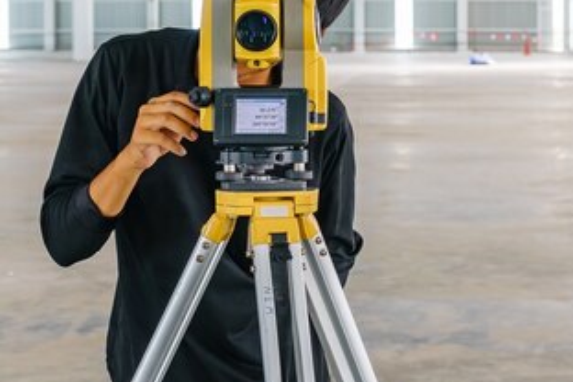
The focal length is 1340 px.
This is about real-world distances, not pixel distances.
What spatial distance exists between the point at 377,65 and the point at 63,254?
1701 inches

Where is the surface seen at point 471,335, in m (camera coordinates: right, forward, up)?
(0.91, 6.60, -0.71)

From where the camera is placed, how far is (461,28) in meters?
62.2

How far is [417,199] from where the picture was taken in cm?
1172

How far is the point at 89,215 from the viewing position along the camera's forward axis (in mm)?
2537

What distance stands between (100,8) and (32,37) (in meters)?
3.41

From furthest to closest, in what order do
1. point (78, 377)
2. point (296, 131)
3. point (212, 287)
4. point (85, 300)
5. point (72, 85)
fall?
point (72, 85), point (85, 300), point (78, 377), point (212, 287), point (296, 131)

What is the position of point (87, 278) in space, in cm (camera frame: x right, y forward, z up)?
(-119, 820, -52)

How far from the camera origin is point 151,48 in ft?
8.63

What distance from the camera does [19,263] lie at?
8.80 meters

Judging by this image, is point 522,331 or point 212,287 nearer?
point 212,287

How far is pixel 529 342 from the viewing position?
6421 mm

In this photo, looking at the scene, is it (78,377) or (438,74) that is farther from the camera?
(438,74)

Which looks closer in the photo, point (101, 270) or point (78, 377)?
point (78, 377)

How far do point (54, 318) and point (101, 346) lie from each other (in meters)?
0.68

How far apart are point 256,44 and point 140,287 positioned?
767mm

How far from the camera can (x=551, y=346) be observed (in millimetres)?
6340

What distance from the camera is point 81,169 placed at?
2.65m

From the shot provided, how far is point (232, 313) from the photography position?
2632mm

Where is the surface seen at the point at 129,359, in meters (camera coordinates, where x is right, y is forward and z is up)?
(-0.31, 2.75, -0.34)

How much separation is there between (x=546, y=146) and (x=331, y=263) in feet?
47.8

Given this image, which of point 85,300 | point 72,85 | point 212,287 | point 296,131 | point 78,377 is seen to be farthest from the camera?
point 72,85

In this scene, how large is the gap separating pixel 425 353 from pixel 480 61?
4067 cm
